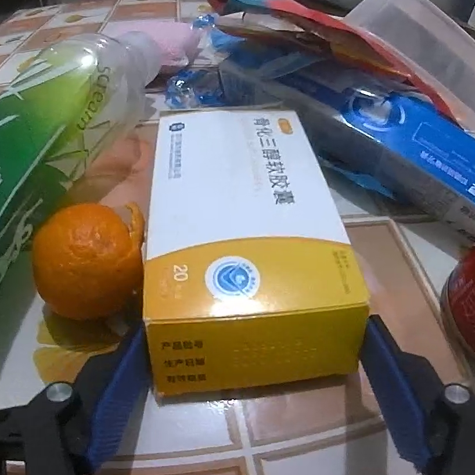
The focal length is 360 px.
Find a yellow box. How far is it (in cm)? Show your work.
Pixel: (247, 250)
Opposite edges: (143, 259), (347, 235)
Size in the image = √((347 - 143)² + (259 - 235)²) = 205 px
Physical size ≈ 7.1 cm
Depth = focal length · physical size / size in the image = 360 · 7.1 / 205 = 12.5 cm
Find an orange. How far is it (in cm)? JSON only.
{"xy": [87, 262], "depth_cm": 10.7}
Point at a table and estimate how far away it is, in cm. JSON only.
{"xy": [299, 447], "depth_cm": 10.5}
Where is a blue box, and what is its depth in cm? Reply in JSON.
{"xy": [416, 146], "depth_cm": 17.2}
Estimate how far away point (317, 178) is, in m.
0.145
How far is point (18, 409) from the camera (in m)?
0.066
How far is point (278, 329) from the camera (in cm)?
10.6
